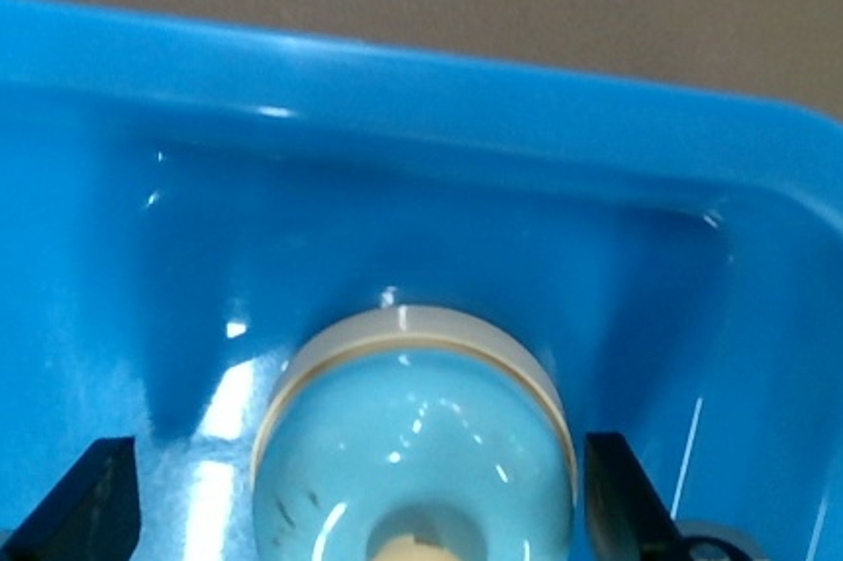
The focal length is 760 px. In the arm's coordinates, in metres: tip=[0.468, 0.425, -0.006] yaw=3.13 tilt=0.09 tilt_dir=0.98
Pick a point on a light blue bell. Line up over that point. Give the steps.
Light blue bell: pixel (416, 454)
Where the gripper would land: (360, 448)
Error right in the image ≈ 0.014 m
Error up in the image ≈ 0.023 m
Image right, in the arm's axes = (cos(yaw), sin(yaw)) = (cos(3.13), sin(3.13)) = (-1.000, 0.012)
Image up, in the arm's axes = (-sin(yaw), cos(yaw)) = (-0.012, -1.000)
Move = error right * image right + error up * image up = 0.014 * (-1.000, 0.012) + 0.023 * (-0.012, -1.000) = (-0.014, -0.023) m
Target = tip + move = (0.468, 0.425) + (-0.014, -0.023) = (0.454, 0.402) m
Length of the move = sqrt((-0.014)^2 + (-0.023)^2) = 0.027 m
Already lined up (within 0.02 m)? 0.027 >= 0.02, so no
